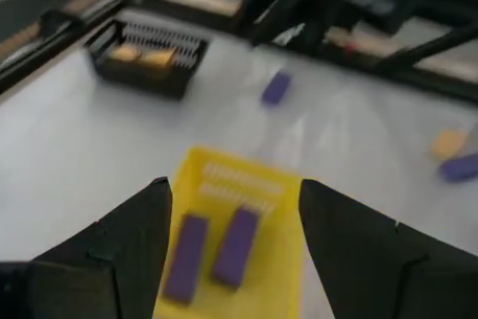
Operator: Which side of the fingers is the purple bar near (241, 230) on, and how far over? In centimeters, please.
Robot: Right 2.2 cm.
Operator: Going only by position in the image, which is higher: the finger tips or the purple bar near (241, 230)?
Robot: The finger tips.
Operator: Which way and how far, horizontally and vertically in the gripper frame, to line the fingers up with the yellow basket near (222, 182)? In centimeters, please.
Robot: Right 0.6 cm / down 11.3 cm.
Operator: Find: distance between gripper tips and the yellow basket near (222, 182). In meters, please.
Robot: 0.247 m.
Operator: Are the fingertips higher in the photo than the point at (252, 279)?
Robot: Yes.
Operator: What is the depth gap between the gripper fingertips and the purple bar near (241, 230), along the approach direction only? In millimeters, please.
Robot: 172 mm.
